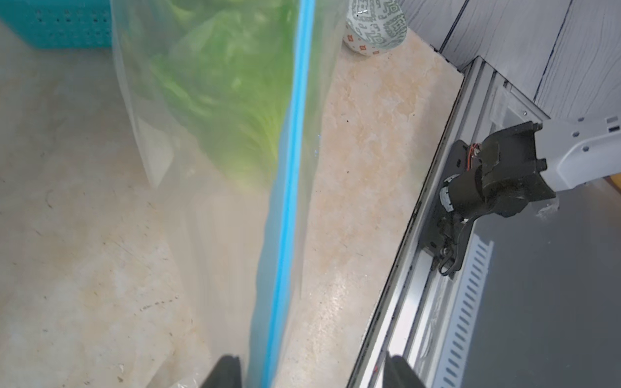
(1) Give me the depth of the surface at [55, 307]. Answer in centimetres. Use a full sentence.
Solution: Seen from the camera, the surface at [55, 307] lies at a depth of 28.6 centimetres.
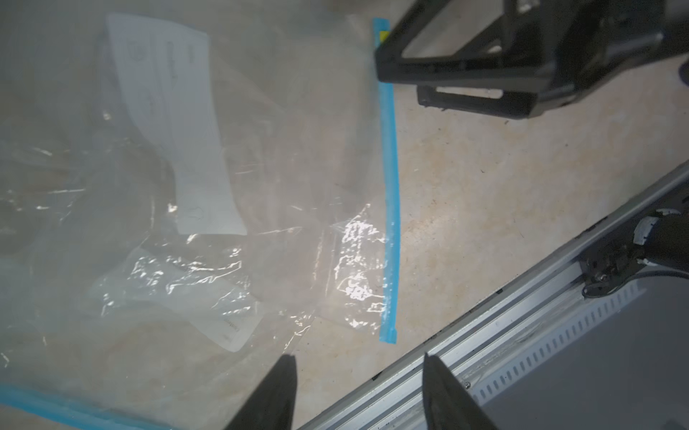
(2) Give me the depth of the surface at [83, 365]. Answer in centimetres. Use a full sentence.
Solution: Seen from the camera, the surface at [83, 365] lies at a depth of 22.6 centimetres.
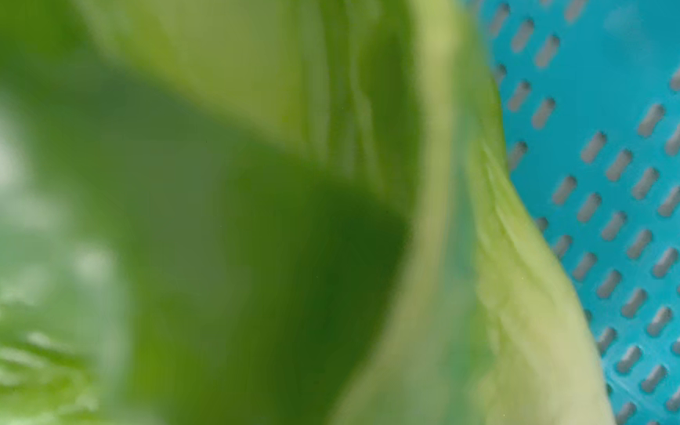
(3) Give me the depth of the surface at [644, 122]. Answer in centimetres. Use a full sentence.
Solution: Seen from the camera, the surface at [644, 122] lies at a depth of 13.8 centimetres.
